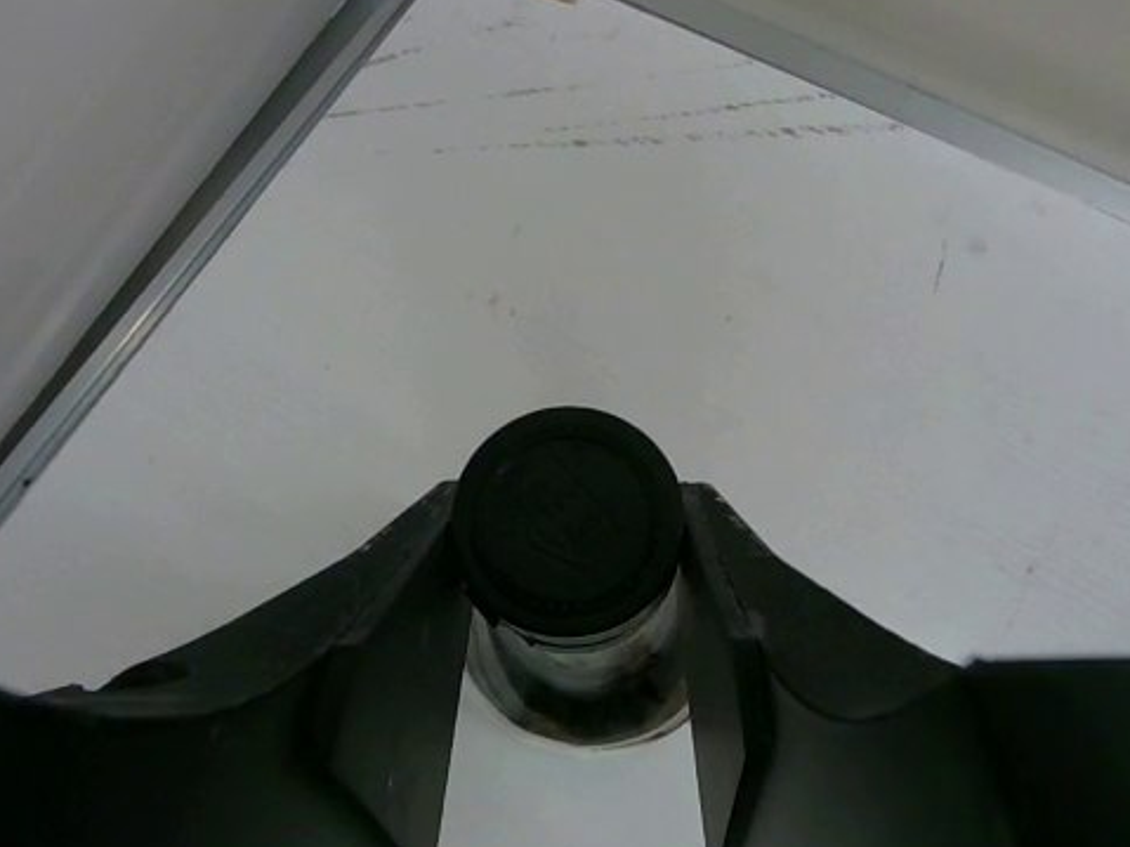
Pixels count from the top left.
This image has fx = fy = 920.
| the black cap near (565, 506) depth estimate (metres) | 0.124 |
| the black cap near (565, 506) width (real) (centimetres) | 3.1 |
